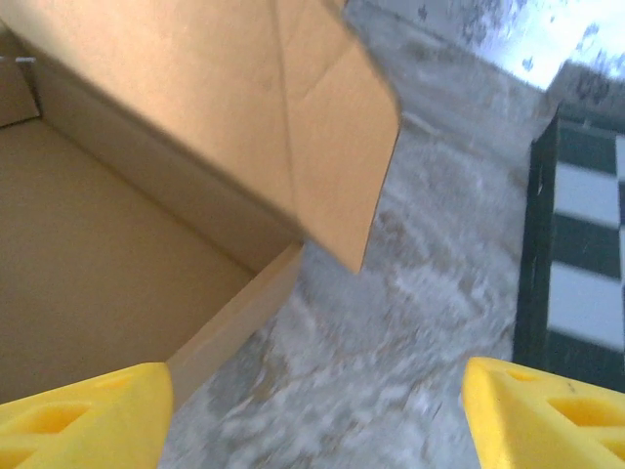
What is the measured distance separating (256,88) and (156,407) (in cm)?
11.4

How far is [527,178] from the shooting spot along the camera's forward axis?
30.4 cm

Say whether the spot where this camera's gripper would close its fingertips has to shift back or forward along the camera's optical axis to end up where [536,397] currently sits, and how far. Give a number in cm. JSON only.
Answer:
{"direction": "back", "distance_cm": 2.3}

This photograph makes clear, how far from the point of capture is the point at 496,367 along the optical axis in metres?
0.08

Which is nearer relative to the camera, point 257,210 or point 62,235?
point 257,210

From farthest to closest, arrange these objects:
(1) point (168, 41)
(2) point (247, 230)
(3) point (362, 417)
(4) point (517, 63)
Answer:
(4) point (517, 63), (2) point (247, 230), (3) point (362, 417), (1) point (168, 41)

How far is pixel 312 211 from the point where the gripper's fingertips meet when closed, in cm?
10.1

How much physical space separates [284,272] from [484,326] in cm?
13.8

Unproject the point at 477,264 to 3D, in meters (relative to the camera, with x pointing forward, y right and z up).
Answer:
(0.268, 0.115, -0.021)

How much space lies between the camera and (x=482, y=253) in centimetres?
27.2

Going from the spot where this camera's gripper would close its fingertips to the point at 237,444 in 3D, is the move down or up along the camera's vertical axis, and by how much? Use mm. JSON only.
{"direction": "down", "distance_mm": 83}

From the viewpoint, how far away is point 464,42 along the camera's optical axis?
37.4cm

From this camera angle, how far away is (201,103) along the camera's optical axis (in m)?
0.18

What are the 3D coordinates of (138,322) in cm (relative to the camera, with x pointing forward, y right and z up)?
(24.2, -11.2, -5.6)

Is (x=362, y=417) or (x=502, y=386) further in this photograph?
(x=362, y=417)

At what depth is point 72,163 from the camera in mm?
303

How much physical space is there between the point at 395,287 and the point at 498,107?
204mm

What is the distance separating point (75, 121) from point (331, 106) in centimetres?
25.8

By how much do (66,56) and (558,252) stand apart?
1.090 ft

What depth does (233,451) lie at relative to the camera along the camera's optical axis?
0.21 m

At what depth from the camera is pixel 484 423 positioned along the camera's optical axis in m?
0.08

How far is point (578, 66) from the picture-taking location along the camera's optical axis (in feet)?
1.05

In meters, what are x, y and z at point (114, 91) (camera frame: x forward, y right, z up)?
(0.234, -0.123, 0.089)

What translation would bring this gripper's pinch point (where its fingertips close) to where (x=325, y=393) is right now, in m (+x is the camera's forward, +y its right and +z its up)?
(0.134, 0.006, -0.059)

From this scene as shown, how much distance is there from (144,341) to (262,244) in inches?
3.74

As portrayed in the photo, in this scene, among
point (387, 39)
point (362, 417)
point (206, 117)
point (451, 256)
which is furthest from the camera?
point (387, 39)
